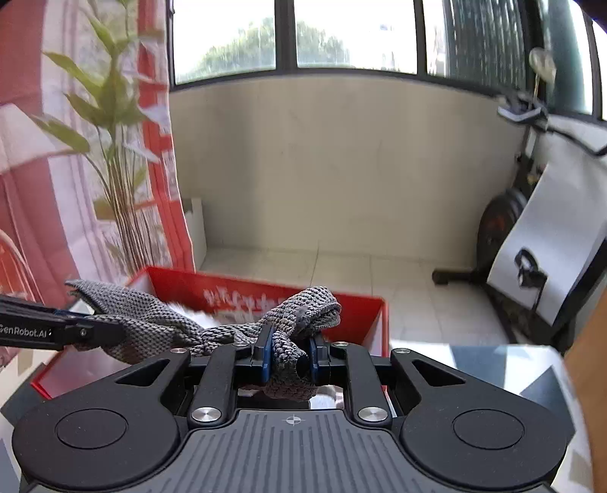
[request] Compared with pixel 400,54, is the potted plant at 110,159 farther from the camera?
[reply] No.
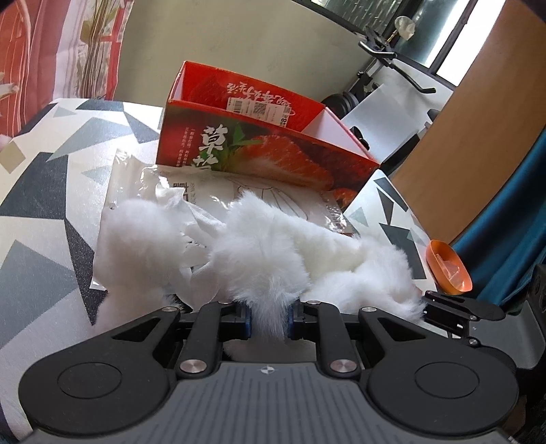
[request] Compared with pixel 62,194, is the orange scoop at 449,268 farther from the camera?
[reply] Yes.
